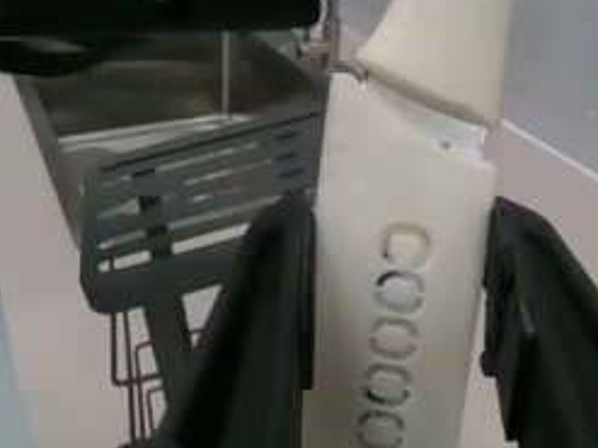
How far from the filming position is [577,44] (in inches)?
32.17

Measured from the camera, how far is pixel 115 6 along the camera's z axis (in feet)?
0.575

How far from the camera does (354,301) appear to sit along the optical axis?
0.115m

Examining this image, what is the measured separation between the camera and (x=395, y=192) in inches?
4.36

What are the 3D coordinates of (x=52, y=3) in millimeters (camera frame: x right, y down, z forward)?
(-52, -46, 172)

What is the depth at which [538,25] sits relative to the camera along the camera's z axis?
2.859 feet

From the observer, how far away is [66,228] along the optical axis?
70.6 centimetres

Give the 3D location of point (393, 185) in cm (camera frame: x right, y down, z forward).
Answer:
(1.3, -0.5, 11.1)

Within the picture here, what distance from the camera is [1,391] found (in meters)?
1.594

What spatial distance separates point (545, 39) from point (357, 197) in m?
0.824

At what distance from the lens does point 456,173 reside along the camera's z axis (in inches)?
4.33

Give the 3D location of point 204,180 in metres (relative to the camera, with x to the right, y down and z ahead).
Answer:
(-0.039, -0.018, 0.338)

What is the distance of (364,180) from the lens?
0.111 meters
